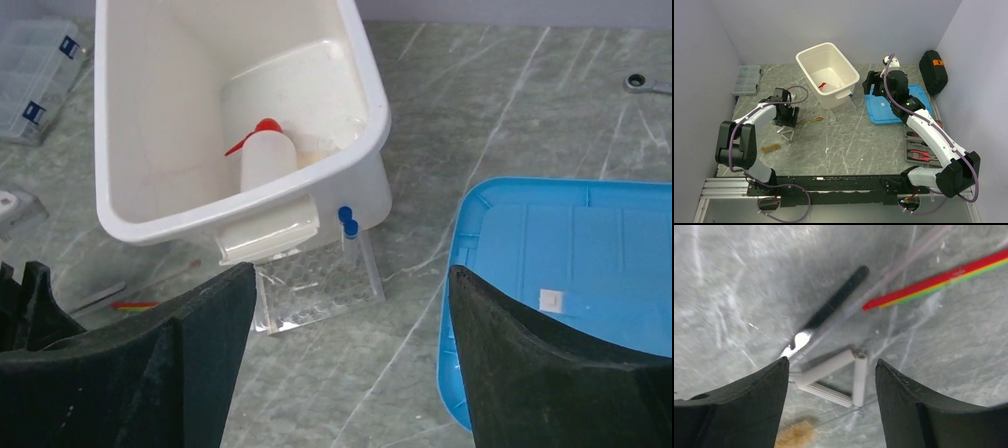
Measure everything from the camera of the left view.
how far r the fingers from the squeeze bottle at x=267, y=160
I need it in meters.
0.295 meters
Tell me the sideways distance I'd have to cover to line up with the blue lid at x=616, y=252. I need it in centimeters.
right by 23.2 centimeters
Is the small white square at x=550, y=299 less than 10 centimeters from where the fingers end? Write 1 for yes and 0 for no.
0
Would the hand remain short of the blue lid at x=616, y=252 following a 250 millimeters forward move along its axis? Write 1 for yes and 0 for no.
0
